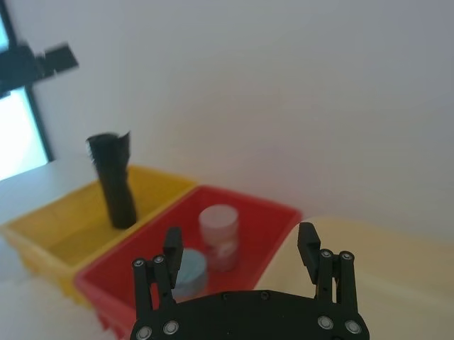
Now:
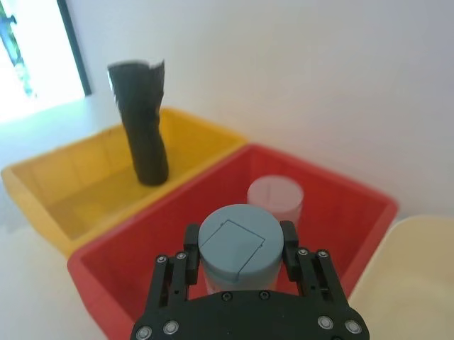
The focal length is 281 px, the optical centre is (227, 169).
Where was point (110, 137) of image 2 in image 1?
[86, 193]
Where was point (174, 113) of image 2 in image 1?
[138, 169]
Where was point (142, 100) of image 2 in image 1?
[115, 161]
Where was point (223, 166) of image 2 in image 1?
[180, 203]
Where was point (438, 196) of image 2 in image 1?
[332, 206]
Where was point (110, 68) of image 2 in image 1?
[89, 140]
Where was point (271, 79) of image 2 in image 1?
[210, 137]
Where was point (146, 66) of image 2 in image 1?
[115, 136]
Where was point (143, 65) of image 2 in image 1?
[113, 135]
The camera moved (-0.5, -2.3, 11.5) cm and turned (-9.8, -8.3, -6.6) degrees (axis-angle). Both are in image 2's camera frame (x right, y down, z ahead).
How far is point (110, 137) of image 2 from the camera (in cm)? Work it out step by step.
Same point in image 1: (86, 193)
Lens distortion: small
Without the rotation = (86, 193) rotated by (9.8, 8.3, 6.6) degrees = (134, 132)
Shift in x = 134 - 110 = 24 px
Pixels from centre = 134 - 227 = -93 px
Depth = (focal length · move right - pixels from centre · move ahead) / shift = (281 · (-0.5) - (-93) · 11.5) / 24 = (-140.5 - (-1069.5)) / 24 = 929 / 24 = 38.7 cm
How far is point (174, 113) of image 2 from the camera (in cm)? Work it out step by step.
Same point in image 1: (138, 169)
Lens distortion: small
Without the rotation = (138, 169) rotated by (9.8, 8.3, 6.6) degrees = (183, 113)
Shift in x = 183 - 174 = 9 px, too small to triangulate
Estimated depth ≈ 43.1 cm
